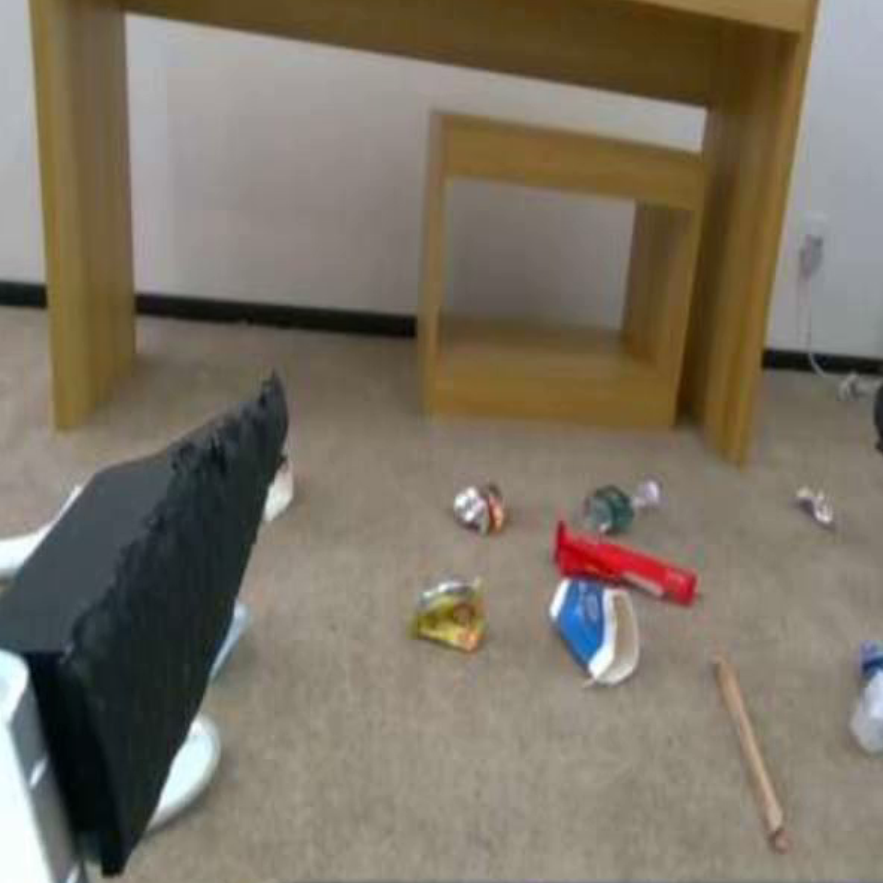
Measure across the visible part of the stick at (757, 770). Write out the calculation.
Physical span ≈ 22.4 cm
Edge pixels: (720, 658), (784, 851)
Span in the image = √((784 − 720)² + (851 − 658)²) = 203 px
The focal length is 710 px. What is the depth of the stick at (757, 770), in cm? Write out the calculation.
Distance = focal length × physical span ÷ span in the image = 710 × 22.4 ÷ 203 = 78.3 cm
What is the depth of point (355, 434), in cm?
139.5
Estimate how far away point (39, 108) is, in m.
1.112
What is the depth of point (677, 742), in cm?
82.8
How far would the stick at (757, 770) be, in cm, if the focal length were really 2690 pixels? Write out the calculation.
Distance = focal length × physical span ÷ span in the image = 2690 × 22.4 ÷ 203 = 296.8 cm
